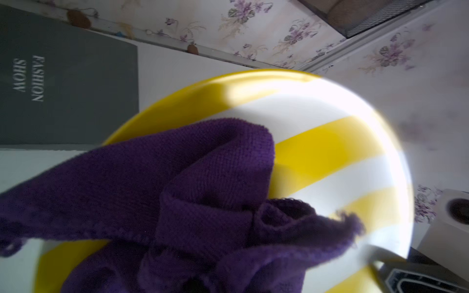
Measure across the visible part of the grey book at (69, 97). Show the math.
Physical size: about 17.7 cm
Opposite edges: (69, 25), (69, 148)
Size in pixels = 148 - 25 = 123 px
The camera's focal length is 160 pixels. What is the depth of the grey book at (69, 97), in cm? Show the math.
Distance = focal length * physical size / size in pixels = 160 * 17.7 / 123 = 23.0 cm
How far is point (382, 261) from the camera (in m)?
0.130
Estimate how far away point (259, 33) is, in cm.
46.4
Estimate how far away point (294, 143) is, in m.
0.113
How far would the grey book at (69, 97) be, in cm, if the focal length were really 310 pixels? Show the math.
Distance = focal length * physical size / size in pixels = 310 * 17.7 / 123 = 44.6 cm
